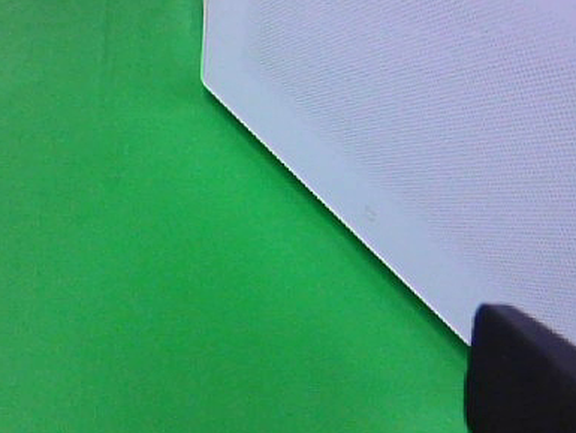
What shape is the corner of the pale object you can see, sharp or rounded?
Slightly rounded
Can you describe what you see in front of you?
I see a plain green surface with a pale, whitish object on it that runs out of view at the top and right. The object has a smooth border around an area textured with fine dots. A dark, blurry shape, probably part of my gripper, is in the bottom right corner.
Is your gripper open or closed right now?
Can't tell from this view
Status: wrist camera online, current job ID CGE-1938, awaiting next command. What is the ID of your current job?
CGE-1938
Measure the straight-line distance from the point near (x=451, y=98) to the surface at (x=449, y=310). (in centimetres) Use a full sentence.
The estimated distance from the surface at (x=449, y=310) to the point near (x=451, y=98) is 12.7 cm.
